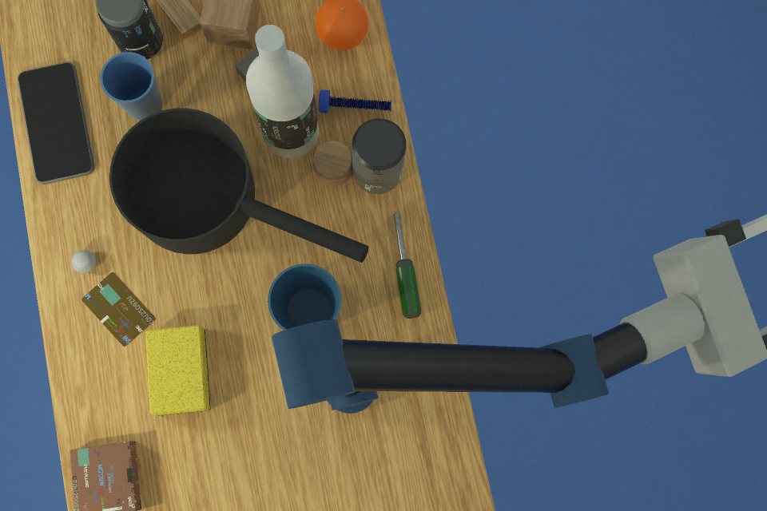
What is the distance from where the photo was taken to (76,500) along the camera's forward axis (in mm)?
1129

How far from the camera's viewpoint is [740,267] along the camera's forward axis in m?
2.155

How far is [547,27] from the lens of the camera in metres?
2.254

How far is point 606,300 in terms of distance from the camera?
2.132 m

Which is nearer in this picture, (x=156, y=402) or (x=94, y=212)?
(x=156, y=402)

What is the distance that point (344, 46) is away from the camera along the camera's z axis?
1239mm

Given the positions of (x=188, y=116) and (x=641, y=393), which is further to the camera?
(x=641, y=393)

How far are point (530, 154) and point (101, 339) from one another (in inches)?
50.06

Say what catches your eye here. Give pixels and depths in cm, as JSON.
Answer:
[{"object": "card", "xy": [118, 309], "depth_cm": 120.1}, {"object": "cylinder", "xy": [332, 163], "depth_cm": 120.4}]

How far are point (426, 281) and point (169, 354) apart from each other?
34.0 cm

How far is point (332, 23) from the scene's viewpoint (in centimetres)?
121.8

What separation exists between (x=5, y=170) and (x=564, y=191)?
1.299 m

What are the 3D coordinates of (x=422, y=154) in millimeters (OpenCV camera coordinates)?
(91, -238, 2185)

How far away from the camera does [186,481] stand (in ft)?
3.820

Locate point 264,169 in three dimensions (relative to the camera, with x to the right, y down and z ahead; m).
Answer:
(-0.160, -0.115, 1.242)

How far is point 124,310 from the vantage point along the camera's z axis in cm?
120.1

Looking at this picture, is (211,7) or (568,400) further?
(211,7)

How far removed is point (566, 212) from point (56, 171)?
127.5 cm
